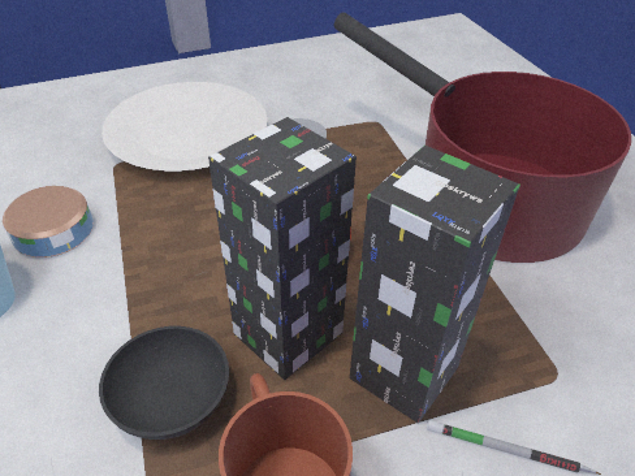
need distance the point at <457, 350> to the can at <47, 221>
It comes to 426 millimetres.
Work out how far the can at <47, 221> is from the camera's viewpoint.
That's 585 millimetres.
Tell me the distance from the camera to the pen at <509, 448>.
Roughly 442 millimetres from the viewpoint.
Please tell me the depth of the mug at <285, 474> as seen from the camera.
That's 426 millimetres.
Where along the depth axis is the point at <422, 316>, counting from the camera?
Around 382 millimetres.
